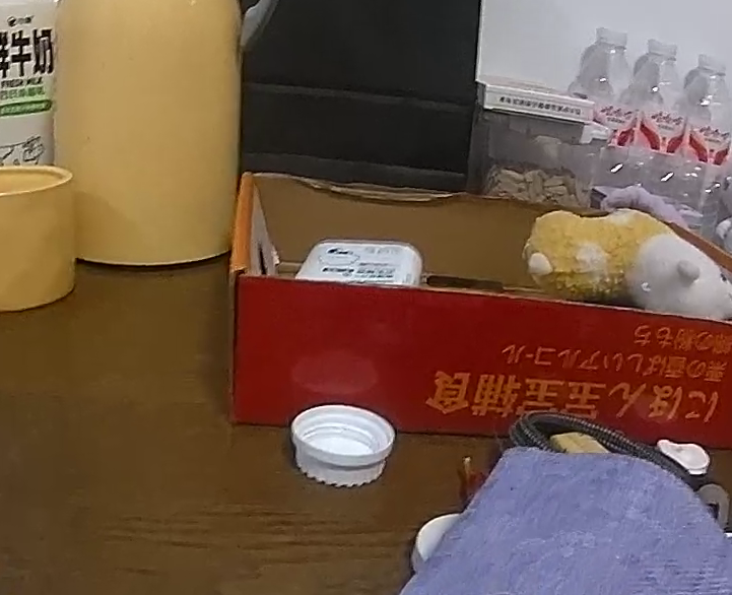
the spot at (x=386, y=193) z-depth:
0.521 metres
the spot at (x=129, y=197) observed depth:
0.495 metres
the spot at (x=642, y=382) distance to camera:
0.338 metres
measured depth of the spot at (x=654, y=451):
0.322 metres
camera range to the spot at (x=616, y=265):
0.443 metres
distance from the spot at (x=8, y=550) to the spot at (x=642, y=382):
0.279 metres
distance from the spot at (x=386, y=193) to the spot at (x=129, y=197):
0.174 metres
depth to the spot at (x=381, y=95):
0.643 metres
